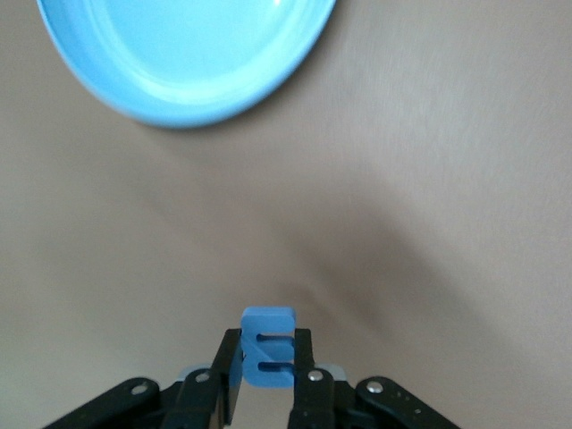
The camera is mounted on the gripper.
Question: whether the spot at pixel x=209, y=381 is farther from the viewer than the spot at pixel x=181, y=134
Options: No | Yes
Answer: No

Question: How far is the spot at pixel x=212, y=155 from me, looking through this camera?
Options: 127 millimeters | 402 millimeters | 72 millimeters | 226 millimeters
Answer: 226 millimeters

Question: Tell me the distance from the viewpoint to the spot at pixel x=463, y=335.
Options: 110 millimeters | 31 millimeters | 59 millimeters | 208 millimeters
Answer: 208 millimeters

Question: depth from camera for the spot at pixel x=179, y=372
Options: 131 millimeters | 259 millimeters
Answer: 259 millimeters

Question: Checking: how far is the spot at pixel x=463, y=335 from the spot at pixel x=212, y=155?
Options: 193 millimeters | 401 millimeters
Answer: 193 millimeters

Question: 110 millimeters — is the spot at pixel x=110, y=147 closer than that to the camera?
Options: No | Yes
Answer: No

